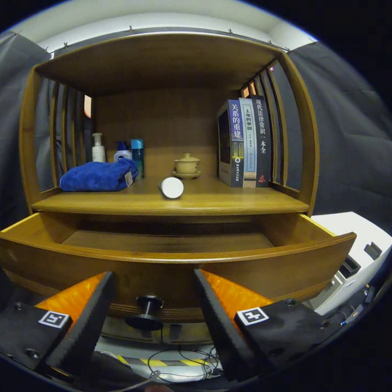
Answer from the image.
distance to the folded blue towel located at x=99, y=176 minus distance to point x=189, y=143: -24.6cm
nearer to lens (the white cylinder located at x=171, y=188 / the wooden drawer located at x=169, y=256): The wooden drawer
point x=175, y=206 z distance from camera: 26.9cm
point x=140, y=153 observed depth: 54.1cm
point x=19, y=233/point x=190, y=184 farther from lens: Point x=190, y=184
